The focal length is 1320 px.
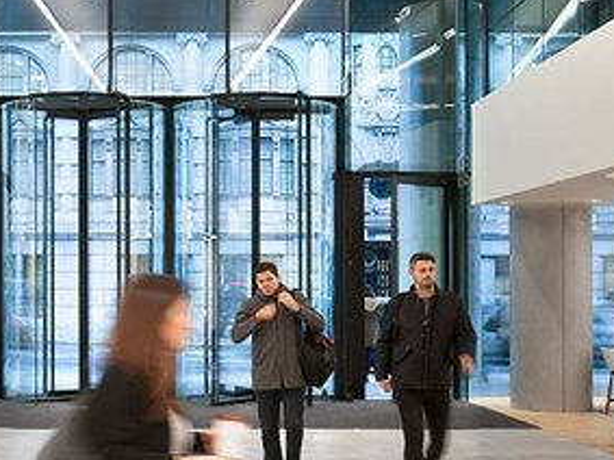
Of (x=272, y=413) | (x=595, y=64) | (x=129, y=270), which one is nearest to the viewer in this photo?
(x=272, y=413)

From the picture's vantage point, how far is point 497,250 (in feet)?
60.4

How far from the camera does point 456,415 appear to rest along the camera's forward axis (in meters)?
16.0

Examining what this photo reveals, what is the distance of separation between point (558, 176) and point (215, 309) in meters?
5.20

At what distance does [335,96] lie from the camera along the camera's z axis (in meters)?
17.7

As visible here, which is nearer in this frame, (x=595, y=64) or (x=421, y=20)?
(x=595, y=64)

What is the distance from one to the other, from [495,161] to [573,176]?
3079 mm

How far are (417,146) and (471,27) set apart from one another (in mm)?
1792

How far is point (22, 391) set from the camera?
17.1 metres

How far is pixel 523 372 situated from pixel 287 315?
336 inches

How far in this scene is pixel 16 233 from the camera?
56.2 ft

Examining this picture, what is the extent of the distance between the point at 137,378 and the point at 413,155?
14833 millimetres

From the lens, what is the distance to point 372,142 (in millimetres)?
18235

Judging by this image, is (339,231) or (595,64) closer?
(595,64)

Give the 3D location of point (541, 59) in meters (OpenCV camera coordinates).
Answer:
(2.62, -1.93, 15.11)

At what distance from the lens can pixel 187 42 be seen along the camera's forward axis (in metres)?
17.7

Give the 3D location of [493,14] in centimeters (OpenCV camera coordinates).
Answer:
(244, -285, 1755)

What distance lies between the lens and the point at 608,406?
17457 millimetres

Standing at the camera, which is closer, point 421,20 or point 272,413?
point 272,413

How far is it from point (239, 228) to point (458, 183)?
130 inches

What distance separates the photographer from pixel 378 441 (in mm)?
13016

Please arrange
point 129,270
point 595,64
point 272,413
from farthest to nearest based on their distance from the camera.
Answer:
point 129,270 > point 595,64 > point 272,413

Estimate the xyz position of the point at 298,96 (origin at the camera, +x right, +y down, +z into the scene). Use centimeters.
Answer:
(-12, -173, 1705)
